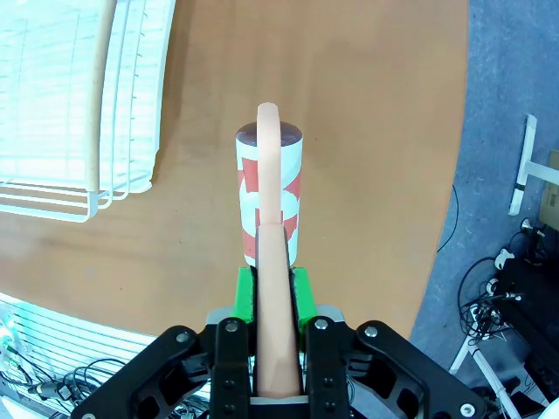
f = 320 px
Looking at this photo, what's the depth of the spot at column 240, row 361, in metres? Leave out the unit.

0.092

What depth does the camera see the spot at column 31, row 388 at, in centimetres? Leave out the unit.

61.2

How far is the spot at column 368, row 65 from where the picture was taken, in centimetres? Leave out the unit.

34.0

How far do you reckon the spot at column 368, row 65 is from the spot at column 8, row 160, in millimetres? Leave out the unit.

565

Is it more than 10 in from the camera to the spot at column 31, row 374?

yes

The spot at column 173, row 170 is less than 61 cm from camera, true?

yes

